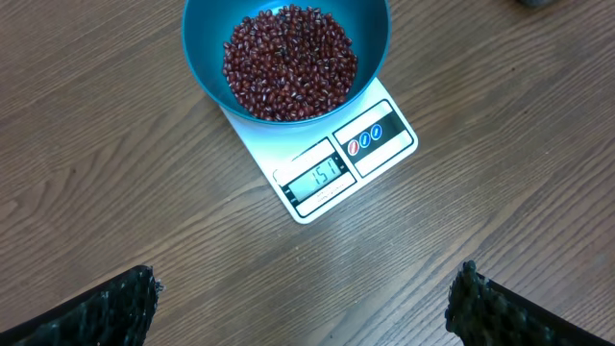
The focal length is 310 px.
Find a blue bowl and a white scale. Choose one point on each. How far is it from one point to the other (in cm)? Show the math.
Blue bowl: at (212, 15), depth ≈ 27.8 cm
White scale: at (321, 159), depth ≈ 31.5 cm
Offset across the image ≈ 16.1 cm
Depth offset = 31.5 − 27.8 = 3.7 cm
Straight-line distance = √(offset across the image² + depth offset²) = √(16.1² + 3.7²) = 16.5 cm
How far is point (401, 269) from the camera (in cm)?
31.9
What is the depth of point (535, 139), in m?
0.337
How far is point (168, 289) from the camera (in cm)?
31.7
